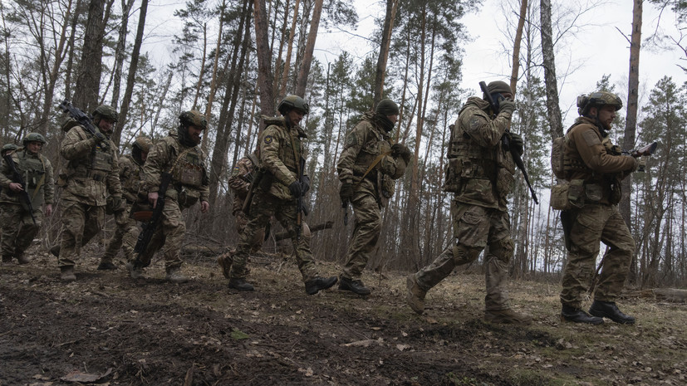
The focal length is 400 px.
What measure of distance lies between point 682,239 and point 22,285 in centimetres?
2249

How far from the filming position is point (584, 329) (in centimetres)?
370

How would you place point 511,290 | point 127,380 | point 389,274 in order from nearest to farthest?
point 127,380, point 511,290, point 389,274

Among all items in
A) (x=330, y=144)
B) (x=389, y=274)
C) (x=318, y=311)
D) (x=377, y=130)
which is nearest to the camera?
(x=318, y=311)

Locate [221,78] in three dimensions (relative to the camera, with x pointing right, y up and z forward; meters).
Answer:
(-5.48, 5.15, 18.00)

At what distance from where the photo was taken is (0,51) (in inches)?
535

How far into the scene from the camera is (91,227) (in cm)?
579

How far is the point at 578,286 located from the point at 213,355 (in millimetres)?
3341

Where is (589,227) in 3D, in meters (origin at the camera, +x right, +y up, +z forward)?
(2.34, -0.33, 3.82)

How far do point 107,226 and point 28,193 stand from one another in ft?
16.9

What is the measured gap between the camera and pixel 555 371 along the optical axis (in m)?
2.59

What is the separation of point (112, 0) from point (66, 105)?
10.6 meters

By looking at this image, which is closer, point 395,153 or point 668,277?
point 395,153

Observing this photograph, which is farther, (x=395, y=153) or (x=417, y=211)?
(x=417, y=211)

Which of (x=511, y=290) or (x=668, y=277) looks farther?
(x=668, y=277)

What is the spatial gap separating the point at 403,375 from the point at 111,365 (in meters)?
1.69

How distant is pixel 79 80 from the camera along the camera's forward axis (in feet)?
25.4

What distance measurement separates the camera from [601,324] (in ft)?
12.7

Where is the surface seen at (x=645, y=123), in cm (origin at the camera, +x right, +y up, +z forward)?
(1522, 351, 2019)

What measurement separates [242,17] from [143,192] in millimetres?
10970

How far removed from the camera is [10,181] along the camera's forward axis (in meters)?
6.48

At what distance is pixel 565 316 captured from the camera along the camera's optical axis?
3.97 m

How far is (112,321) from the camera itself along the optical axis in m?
3.16
